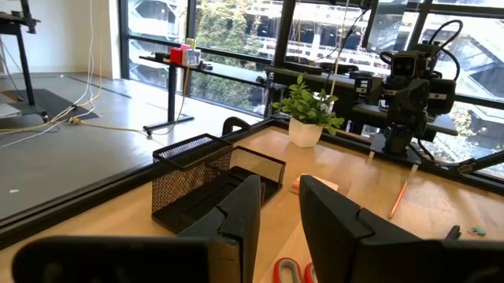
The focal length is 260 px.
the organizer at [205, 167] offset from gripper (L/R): left by 0.082 metres
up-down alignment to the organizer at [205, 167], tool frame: down by 0.105 metres
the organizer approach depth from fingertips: 0.243 metres
